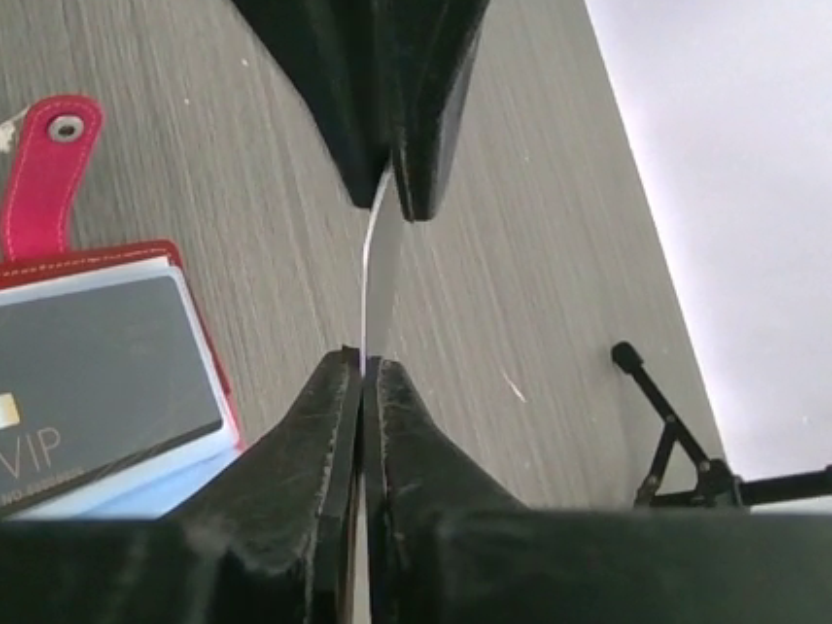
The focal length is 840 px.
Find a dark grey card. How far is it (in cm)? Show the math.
Location: (74, 370)
Endpoints: (50, 298), (109, 473)
Size in the image = √((109 - 50)² + (473 - 298)²) = 185 px
True size ≈ 5.3 cm
Depth = focal length × true size / size in the image = 840 × 5.3 / 185 = 24.1 cm
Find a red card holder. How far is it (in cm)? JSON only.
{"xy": [34, 216], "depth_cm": 24.7}
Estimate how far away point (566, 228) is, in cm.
58.1
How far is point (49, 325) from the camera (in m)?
0.239
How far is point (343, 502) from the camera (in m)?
0.084
